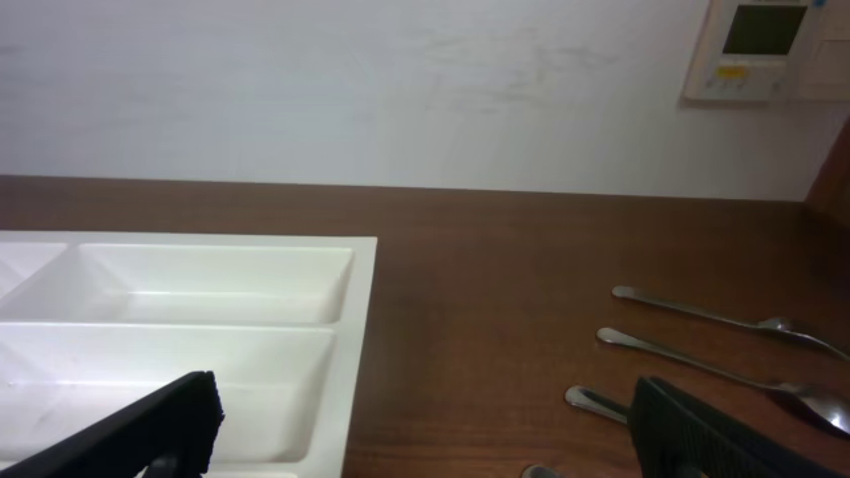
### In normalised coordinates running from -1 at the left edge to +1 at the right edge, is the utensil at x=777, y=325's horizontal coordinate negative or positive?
positive

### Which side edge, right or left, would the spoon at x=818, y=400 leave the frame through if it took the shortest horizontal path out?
right

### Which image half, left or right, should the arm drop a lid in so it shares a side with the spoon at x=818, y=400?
right

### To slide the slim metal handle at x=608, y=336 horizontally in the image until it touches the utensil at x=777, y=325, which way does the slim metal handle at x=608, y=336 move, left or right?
right

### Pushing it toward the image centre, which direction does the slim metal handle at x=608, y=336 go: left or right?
left

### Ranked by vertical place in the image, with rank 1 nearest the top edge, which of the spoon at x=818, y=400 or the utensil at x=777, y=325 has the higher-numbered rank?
the spoon

